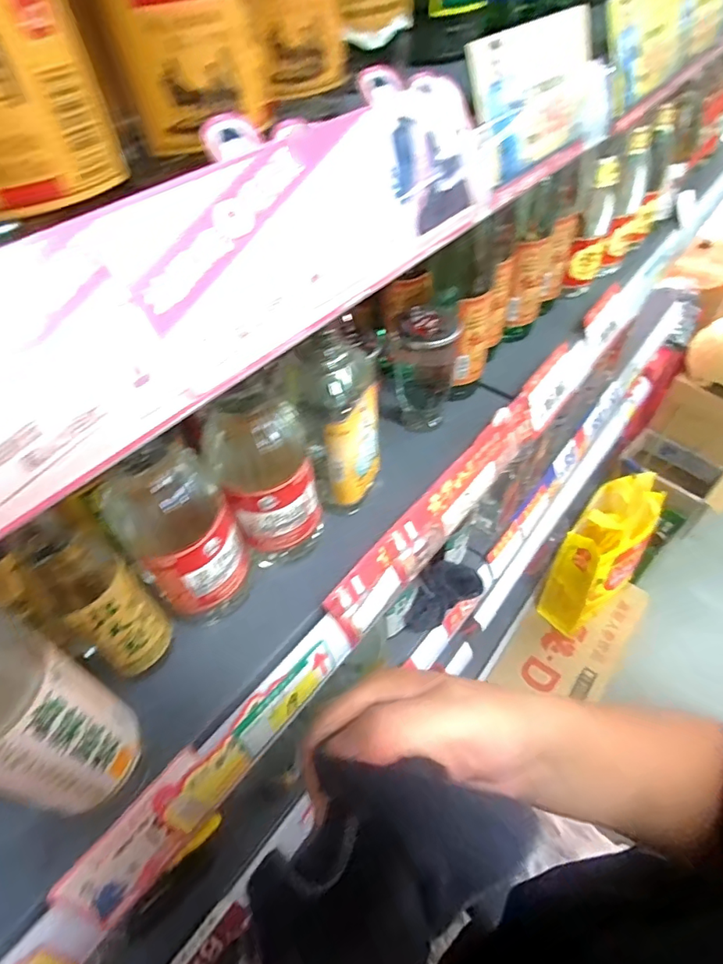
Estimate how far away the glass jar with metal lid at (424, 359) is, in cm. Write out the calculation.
Opposite edges: (430, 304), (408, 428)
Physical size ≈ 12.4 cm
Size in pixels = √((430 − 408)² + (428 − 304)²) = 126 px
Focal length ≈ 510 px
Distance = focal length × physical size ÷ size in pixels = 510 × 12.4 ÷ 126 = 50.2 cm
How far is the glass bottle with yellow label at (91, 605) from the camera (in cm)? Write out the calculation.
Opposite edges: (34, 520), (155, 664)
Physical size ≈ 12.1 cm
Size in pixels = √((155 − 34)² + (664 − 520)²) = 188 px
Distance = focal length × physical size ÷ size in pixels = 510 × 12.1 ÷ 188 = 32.8 cm
